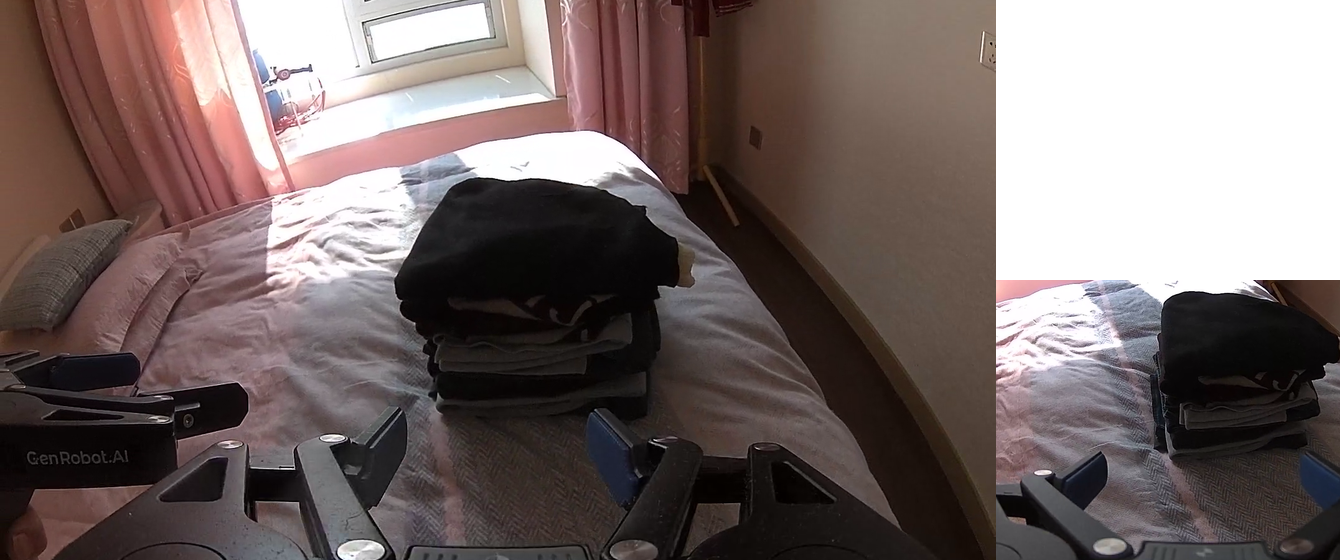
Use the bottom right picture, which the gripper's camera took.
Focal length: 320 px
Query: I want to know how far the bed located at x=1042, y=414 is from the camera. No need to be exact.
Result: I'd estimate 0.73m.
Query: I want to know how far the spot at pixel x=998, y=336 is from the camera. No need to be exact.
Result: I'd estimate 0.96m.
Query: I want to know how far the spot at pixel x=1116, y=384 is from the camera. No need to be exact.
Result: I'd estimate 0.79m.
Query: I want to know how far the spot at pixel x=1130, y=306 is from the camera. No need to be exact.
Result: I'd estimate 1.00m.
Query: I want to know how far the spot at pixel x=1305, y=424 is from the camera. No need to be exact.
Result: I'd estimate 0.63m.
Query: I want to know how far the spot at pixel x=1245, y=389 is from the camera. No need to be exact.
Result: I'd estimate 0.51m.
